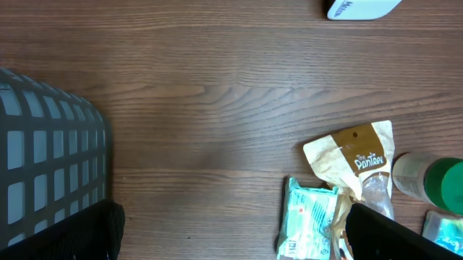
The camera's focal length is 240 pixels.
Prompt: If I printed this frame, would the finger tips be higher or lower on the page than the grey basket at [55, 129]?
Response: The finger tips are lower in the frame.

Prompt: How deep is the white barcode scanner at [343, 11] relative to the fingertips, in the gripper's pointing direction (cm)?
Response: The white barcode scanner: 28.8 centimetres.

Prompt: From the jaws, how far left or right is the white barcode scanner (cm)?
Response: I'd say 15.1 centimetres to the right.

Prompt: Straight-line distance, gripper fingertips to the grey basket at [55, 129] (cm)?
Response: Around 18.5 centimetres to the grey basket.

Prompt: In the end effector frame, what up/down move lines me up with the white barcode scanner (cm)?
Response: 7.9 centimetres up.

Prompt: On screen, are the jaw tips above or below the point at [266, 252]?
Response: In the image, the jaw tips are above the point at [266, 252].

